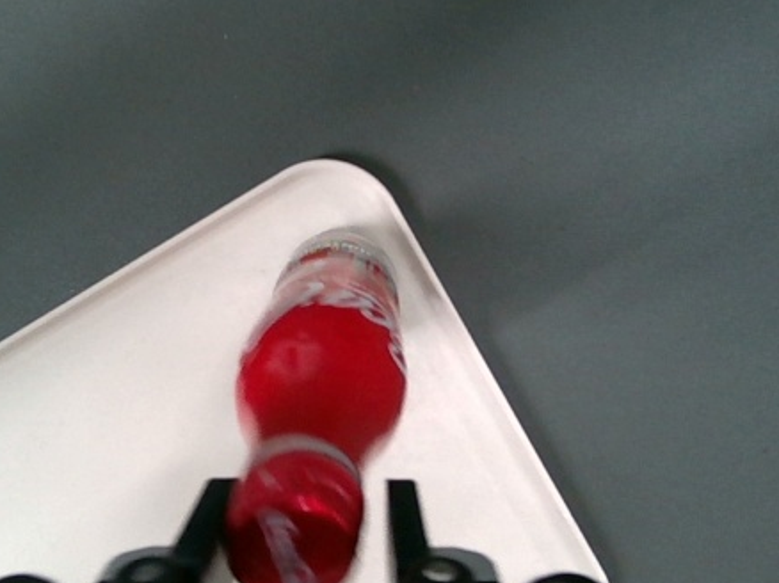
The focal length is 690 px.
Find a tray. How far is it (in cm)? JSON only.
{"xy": [36, 463], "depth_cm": 32.6}
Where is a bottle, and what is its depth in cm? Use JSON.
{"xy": [322, 372], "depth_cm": 17.7}
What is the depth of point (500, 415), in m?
0.305
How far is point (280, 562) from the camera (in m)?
0.128
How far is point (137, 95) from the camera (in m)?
0.291
